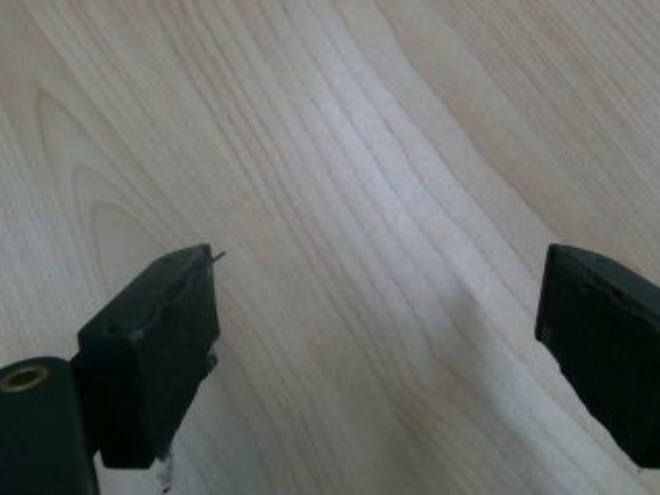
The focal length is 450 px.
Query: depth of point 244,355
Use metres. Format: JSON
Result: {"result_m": 0.133}
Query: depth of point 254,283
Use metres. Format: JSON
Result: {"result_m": 0.138}
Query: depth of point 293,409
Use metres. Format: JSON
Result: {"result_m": 0.130}
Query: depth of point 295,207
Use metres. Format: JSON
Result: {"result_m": 0.142}
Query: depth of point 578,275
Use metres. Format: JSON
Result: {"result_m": 0.079}
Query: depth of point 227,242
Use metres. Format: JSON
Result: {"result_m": 0.140}
